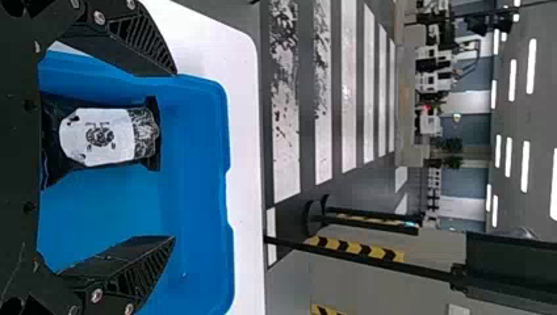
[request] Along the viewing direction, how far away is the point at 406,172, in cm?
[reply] 791.0 centimeters, roughly.
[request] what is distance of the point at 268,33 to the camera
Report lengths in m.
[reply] About 1.930 meters.
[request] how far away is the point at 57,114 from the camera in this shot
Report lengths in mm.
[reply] Approximately 256 millimeters.
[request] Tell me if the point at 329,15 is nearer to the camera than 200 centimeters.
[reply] no
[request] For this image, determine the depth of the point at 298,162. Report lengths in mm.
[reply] The depth is 2369 millimeters.
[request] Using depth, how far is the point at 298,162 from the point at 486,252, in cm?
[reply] Around 138.2 centimeters, point to point.
